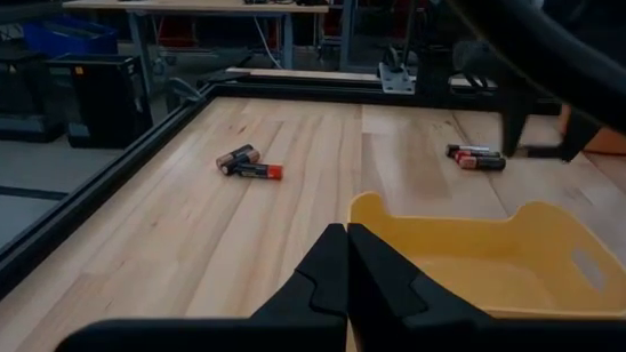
Find the depth of the yellow tray at (489, 253). Give it in cm.
It's roughly 28.9 centimeters from the lens.
Find the distance between point (415, 78) and the camera. Give it in cm.
That's 66.3 centimeters.
The yellow tray at (489, 253) to point (283, 218), how far in cm?
roughly 17.4 centimeters
Which is more close to camera, point (2, 111) or point (371, 239)?
Point (371, 239) is nearer the lens.
Find the distance between point (190, 312) and the camera. Give it in cm.
24.9 centimeters from the camera.
Camera-to-point (283, 218) range in cm?
Around 34.2 centimeters.
Looking at this photo, what's the depth of point (243, 8) in cm?
Roughly 248.8 centimeters.
If I'm looking through this camera, how far away is point (264, 25) in cm?
Somewhere near 302.8 centimeters.
